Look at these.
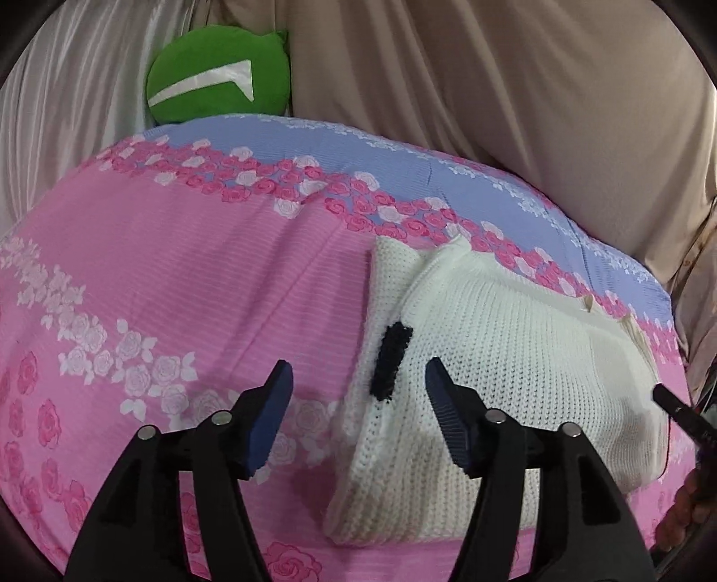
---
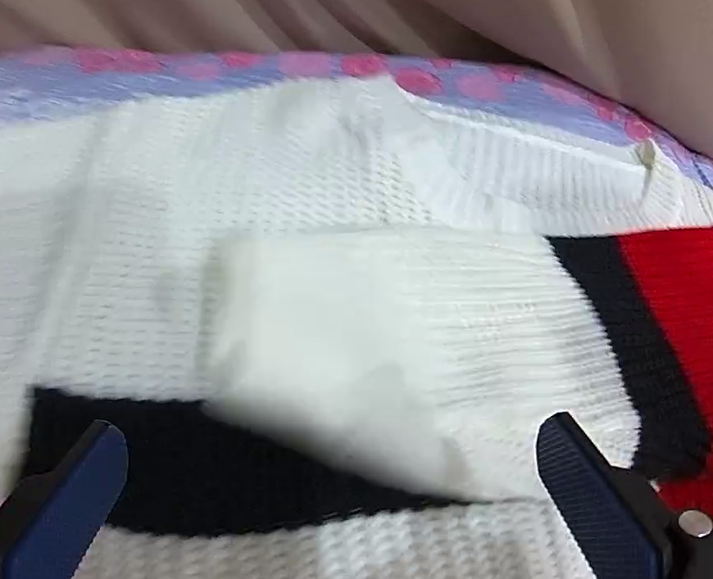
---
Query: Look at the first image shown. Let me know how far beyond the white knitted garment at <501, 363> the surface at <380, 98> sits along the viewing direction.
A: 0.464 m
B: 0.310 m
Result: B
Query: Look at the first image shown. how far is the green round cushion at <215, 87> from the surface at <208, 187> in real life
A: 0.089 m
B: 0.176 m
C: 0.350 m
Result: C
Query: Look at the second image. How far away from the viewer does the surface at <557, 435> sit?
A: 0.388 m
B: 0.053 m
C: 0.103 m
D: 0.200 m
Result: C
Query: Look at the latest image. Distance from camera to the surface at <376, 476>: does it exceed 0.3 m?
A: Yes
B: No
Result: B
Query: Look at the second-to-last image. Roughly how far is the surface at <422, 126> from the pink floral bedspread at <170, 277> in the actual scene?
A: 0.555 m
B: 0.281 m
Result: A
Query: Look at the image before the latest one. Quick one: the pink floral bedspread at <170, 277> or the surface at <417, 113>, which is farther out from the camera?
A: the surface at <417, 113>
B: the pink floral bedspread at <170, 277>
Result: A
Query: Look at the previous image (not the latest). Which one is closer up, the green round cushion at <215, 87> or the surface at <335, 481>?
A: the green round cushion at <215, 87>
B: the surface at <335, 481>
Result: B
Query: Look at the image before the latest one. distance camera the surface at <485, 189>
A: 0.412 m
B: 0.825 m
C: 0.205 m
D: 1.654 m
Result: A
